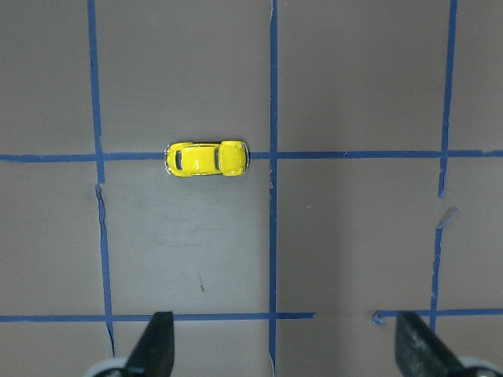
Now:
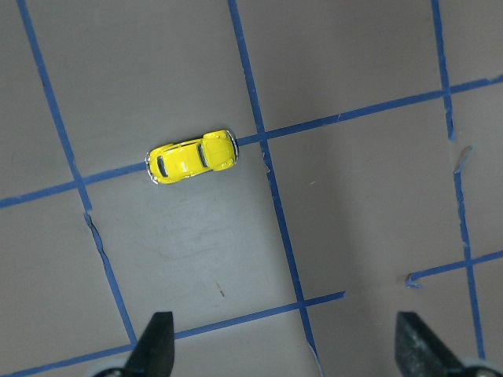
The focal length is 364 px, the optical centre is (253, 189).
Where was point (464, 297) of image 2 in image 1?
hidden
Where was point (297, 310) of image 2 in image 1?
[267, 320]
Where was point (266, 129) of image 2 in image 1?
[278, 150]
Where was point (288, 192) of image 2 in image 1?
[285, 210]
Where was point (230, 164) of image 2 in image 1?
[239, 172]
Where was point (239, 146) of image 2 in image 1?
[251, 159]
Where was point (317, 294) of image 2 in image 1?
[288, 309]
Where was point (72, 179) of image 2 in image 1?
[94, 152]
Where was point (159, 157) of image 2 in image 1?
[178, 151]
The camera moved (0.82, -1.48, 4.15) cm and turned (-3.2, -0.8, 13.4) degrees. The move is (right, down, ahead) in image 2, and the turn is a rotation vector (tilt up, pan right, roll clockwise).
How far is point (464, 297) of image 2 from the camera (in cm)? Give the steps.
Match in image 1: hidden, so can't triangulate
Depth by eye: about 52.0 cm
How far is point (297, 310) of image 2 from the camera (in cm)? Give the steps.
Match in image 1: (267, 320)
Lens distortion: small
With the camera's turn undone = (267, 320) rotated by (3.2, 0.8, -13.4) degrees = (299, 291)
Shift in y = 291 - 310 = -19 px
Pixels from centre = 291 - 189 = 102 px
Depth = (focal length * move down - pixels from centre * move ahead) / shift = (364 * (-1.48) - 102 * 4.15) / (-19) = (-538.72 - 423.3) / (-19) = -962.02 / (-19) = 50.6 cm
